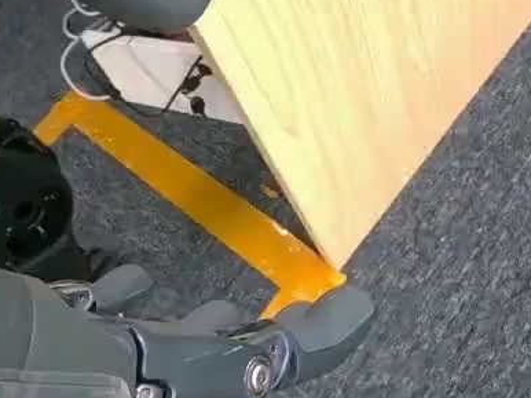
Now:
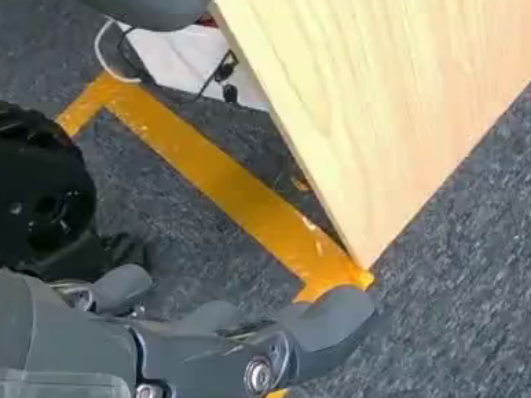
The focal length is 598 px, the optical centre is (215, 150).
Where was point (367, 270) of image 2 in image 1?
[340, 271]
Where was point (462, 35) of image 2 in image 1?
[418, 37]
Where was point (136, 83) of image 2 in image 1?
[103, 100]
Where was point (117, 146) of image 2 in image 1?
[87, 163]
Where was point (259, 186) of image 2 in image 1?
[229, 195]
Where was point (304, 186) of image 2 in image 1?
[274, 192]
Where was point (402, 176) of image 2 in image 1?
[368, 176]
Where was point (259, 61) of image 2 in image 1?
[227, 62]
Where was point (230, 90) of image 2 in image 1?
[198, 102]
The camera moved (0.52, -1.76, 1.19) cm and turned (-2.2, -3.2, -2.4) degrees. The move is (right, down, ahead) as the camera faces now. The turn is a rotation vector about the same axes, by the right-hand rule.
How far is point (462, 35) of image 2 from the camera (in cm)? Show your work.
In image 1: (418, 37)
Lens distortion: small
Without the rotation = (418, 37) rotated by (2.2, 3.2, 2.4) degrees = (463, 20)
Parallax in y = 20 - 35 = -15 px
Pixels from centre = 20 - 150 = -130 px
Depth = (focal length * move down - pixels from centre * move ahead) / parallax = (598 * (-1.76) - (-130) * 1.19) / (-15) = (-1052.48 - (-154.7)) / (-15) = -897.78 / (-15) = 59.9 cm
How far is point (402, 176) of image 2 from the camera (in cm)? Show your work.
In image 1: (368, 176)
Lens distortion: small
Without the rotation = (368, 176) rotated by (2.2, 3.2, 2.4) degrees = (403, 160)
Parallax in y = 160 - 176 = -16 px
Pixels from centre = 160 - 150 = 10 px
Depth = (focal length * move down - pixels from centre * move ahead) / parallax = (598 * (-1.76) - 10 * 1.19) / (-16) = (-1052.48 - 11.9) / (-16) = -1064.38 / (-16) = 66.5 cm
